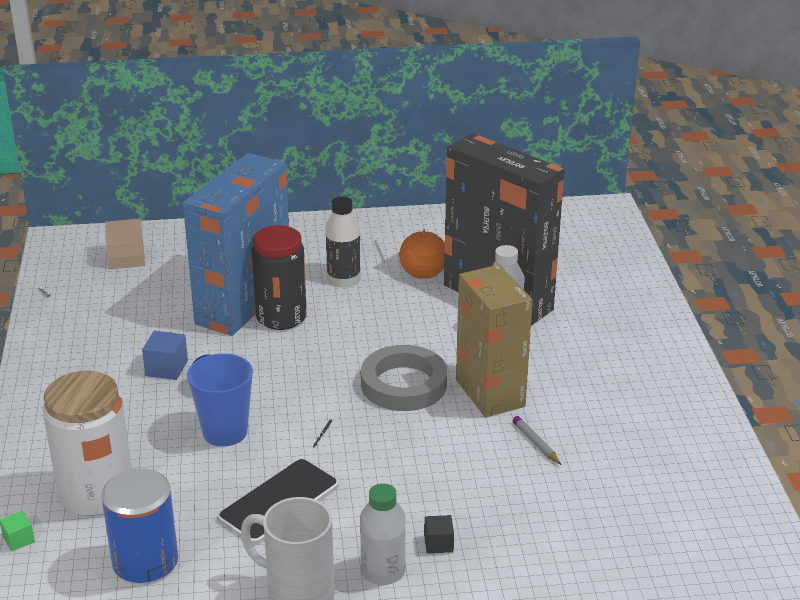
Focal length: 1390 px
From the camera, how far is the box at 493,340 in centimetres? Roughly is fine.
173
Which is nearer to the camera, would you say: pixel 210,171 or the marker at 535,439?
marker at 535,439
Say the depth of pixel 439,383. I need it in centimetres. Roughly is fine.
181
What depth would a depth sensor at the camera report for pixel 288,235 in centimetres? Roughly is fine.
191
Please compute the straight-line distance between the phone at 275,490 and the jar at 279,277. I need it in centimetres. Roughly is fine.
35
How far is the marker at 535,439 located from the box at 493,340 in centimetres? Roughly is fine.
14
Work out how far the jar at 279,277 is from the camera's viewpoint. I need it in centimetres. Roughly is fine.
190
Depth reading at pixel 449,294 in centimetres? Roughly is fine.
203
